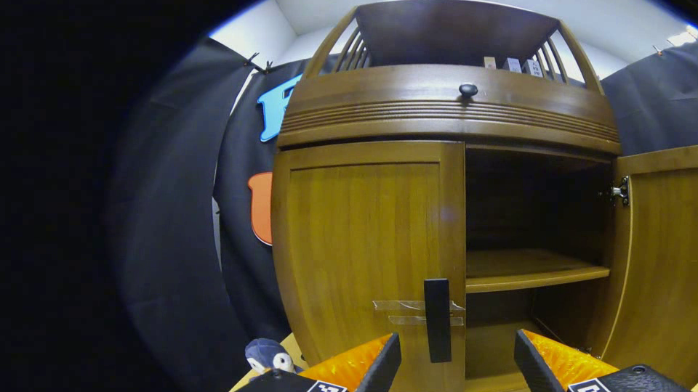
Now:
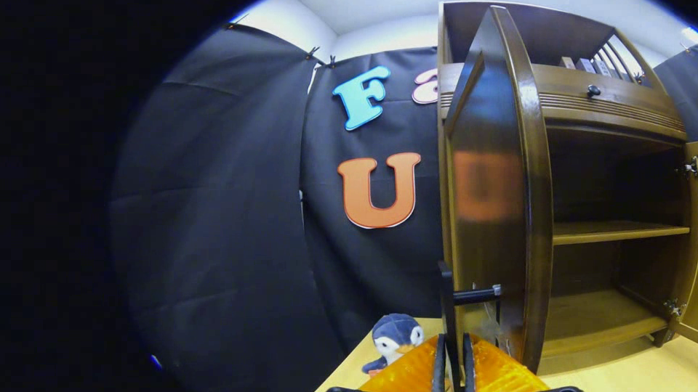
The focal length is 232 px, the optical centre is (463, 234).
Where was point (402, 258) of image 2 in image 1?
hidden
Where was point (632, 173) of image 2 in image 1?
[549, 192]
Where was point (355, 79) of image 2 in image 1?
[279, 87]
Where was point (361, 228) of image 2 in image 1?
[265, 244]
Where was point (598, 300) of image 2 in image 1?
[501, 334]
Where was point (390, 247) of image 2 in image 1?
hidden
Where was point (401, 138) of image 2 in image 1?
hidden
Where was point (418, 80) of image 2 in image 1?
hidden
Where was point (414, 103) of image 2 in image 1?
hidden
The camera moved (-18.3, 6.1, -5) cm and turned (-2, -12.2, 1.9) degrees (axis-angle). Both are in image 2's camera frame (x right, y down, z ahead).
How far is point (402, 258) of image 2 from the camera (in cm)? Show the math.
Match in image 1: hidden, so can't triangulate
Depth by eye ~ 82.7 cm
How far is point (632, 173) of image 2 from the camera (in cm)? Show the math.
Match in image 1: (549, 192)
Lens distortion: too large to triangulate
Depth by eye ~ 54.6 cm
